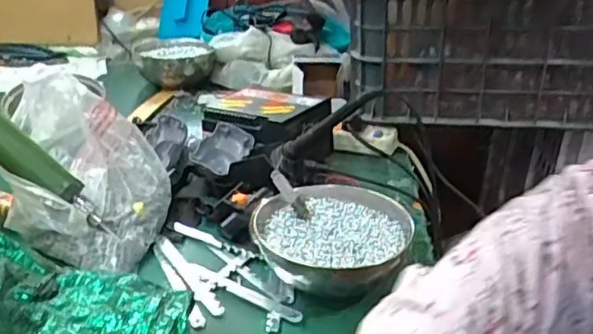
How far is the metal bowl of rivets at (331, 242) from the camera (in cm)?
61.4
